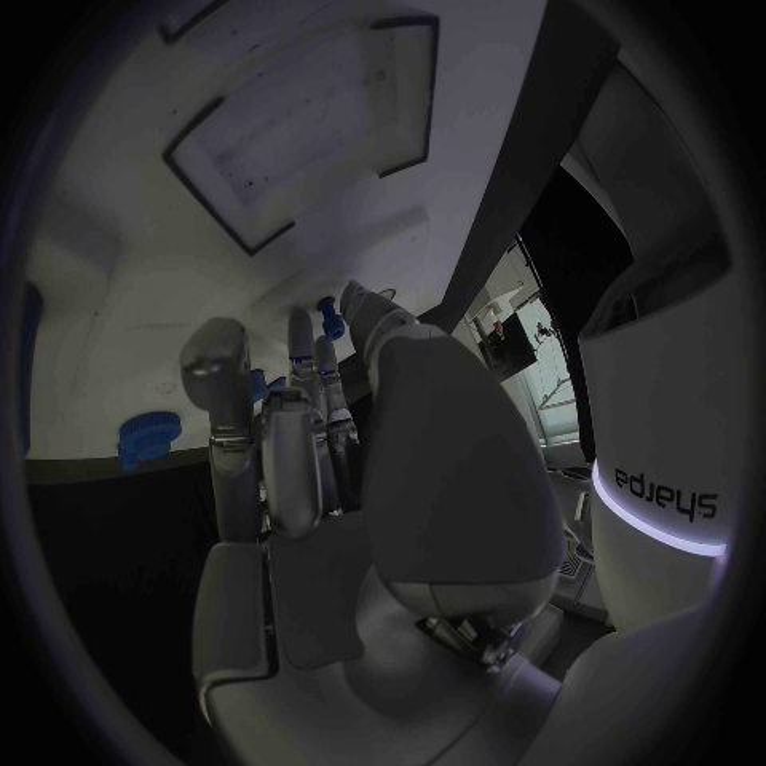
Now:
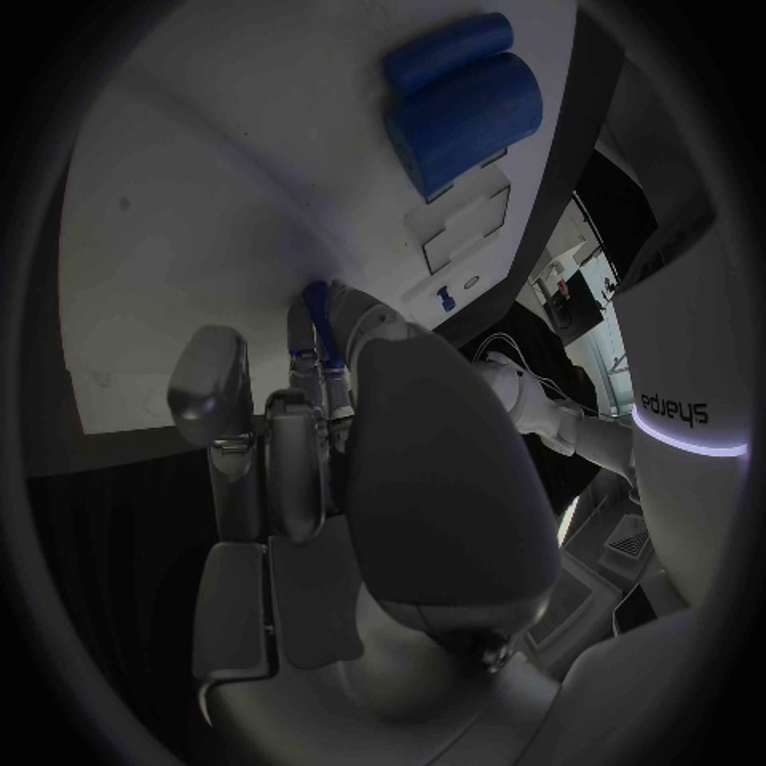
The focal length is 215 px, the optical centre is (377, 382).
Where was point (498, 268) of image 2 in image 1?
[428, 287]
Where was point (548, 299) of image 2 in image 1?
[483, 338]
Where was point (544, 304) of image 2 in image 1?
[480, 342]
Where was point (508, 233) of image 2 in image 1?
[445, 225]
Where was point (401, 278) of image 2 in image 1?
[223, 270]
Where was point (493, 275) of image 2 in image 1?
[421, 296]
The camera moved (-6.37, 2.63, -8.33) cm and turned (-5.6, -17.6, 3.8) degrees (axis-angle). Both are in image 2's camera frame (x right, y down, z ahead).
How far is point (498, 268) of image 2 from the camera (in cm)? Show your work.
Same point in image 1: (428, 287)
Lens distortion: too large to triangulate
Depth ≈ 25.0 cm
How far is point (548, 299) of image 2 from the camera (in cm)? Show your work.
Same point in image 1: (483, 338)
Lens distortion: too large to triangulate
Depth ≈ 128.0 cm
